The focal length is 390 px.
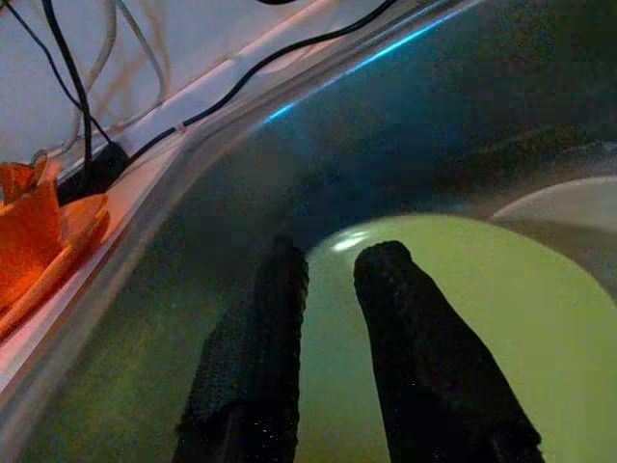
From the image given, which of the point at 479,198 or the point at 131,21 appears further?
the point at 131,21

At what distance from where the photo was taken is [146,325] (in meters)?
0.247

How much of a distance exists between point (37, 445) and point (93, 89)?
0.387 m

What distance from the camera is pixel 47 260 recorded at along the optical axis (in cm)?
32.8

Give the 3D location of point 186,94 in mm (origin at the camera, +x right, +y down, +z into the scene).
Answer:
(-139, -149, 430)

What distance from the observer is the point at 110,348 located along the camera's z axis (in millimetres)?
224

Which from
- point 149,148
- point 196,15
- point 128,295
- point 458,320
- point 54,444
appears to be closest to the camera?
point 458,320

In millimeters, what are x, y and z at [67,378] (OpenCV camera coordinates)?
(-128, 80, 201)

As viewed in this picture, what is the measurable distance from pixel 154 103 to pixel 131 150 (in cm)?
6.9

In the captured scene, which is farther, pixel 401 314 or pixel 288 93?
pixel 288 93

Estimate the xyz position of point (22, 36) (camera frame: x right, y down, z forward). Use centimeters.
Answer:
(-30.0, -19.8, 39.8)

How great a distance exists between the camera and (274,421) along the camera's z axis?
0.193 feet

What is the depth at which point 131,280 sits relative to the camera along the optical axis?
0.833 feet

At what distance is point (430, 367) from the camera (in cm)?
6.1

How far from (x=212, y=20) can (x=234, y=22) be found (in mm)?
23

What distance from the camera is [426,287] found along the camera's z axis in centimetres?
7.6

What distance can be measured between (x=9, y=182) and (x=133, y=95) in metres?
0.197

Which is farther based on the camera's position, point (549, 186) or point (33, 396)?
point (549, 186)

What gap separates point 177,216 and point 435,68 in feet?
0.748

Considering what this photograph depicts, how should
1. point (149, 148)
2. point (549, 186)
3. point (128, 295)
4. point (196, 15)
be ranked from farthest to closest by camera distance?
point (149, 148)
point (196, 15)
point (549, 186)
point (128, 295)

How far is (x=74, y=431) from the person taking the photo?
190 mm

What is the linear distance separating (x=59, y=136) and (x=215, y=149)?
0.283 meters

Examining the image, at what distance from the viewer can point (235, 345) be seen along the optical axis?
6.4 centimetres
